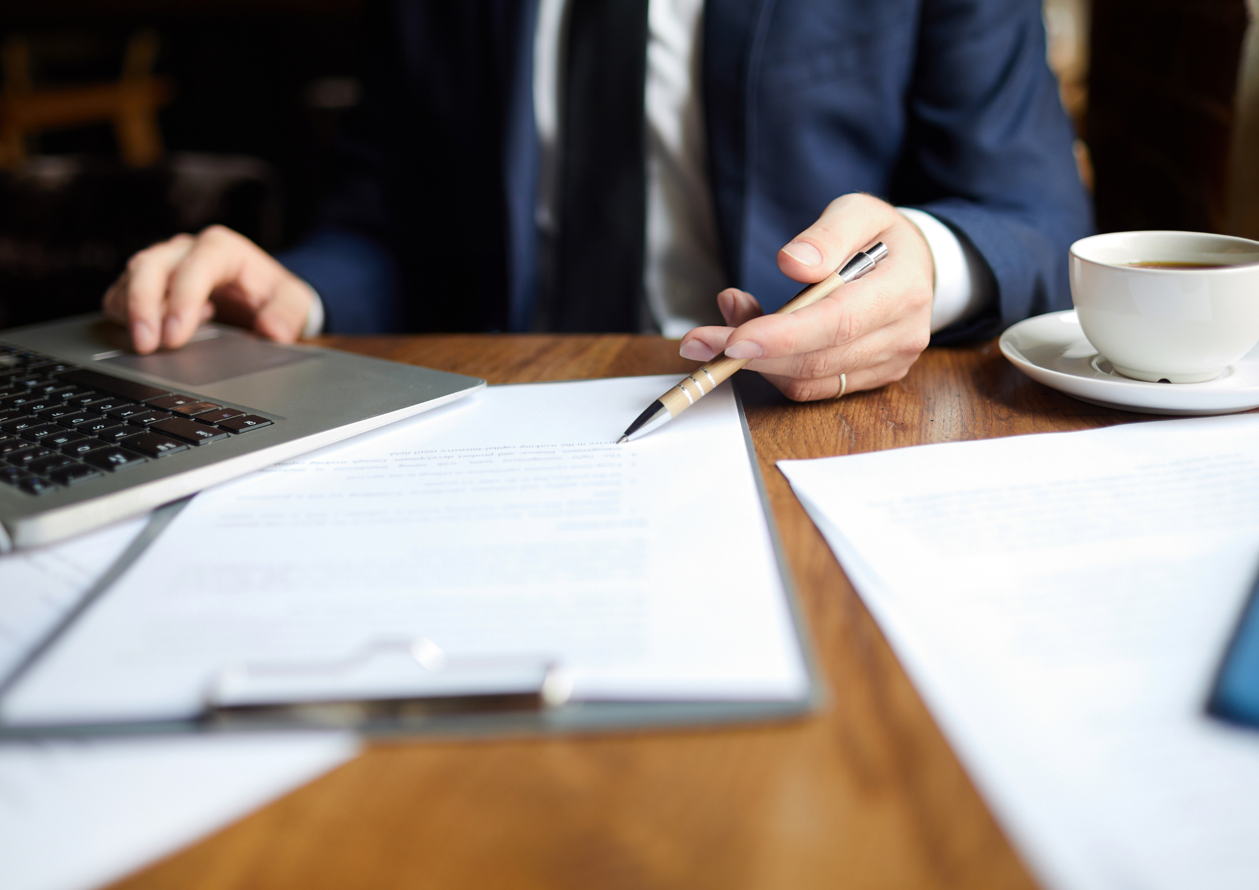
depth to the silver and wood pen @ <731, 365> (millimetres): 422
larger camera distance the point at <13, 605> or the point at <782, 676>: point at <13, 605>
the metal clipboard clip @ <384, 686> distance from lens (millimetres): 277
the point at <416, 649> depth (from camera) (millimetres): 284
